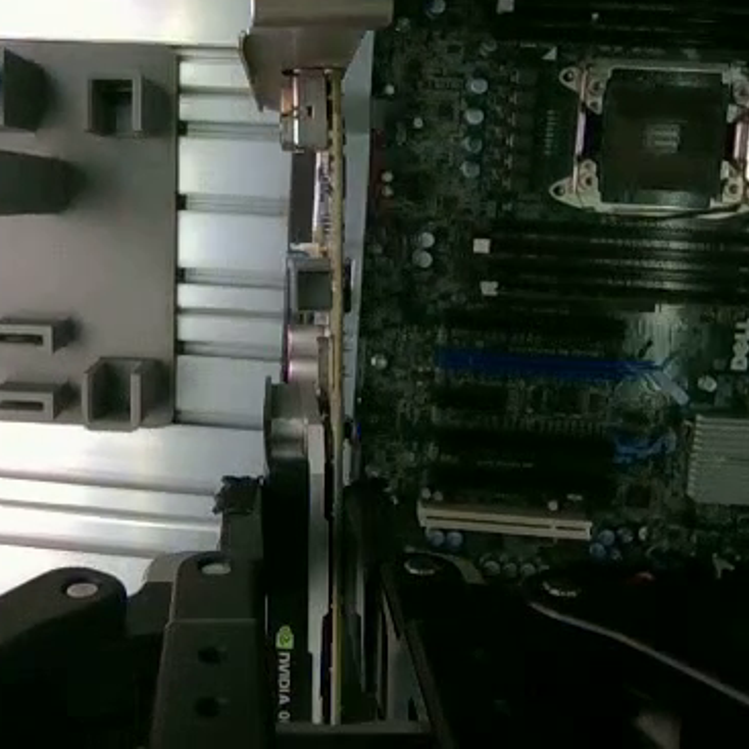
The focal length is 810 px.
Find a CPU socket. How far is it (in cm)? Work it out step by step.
Pixel: (660, 127)
Edges: (577, 136), (738, 140)
Apparent size = √((738 - 577)² + (140 - 136)²) = 161 px
Physical size ≈ 7.6 cm
Distance from the camera = focal length · physical size / apparent size = 810 · 7.6 / 161 = 38.2 cm
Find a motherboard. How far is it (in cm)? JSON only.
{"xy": [637, 309], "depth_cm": 39.9}
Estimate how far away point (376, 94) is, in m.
0.400
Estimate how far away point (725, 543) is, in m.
0.407
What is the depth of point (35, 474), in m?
0.456
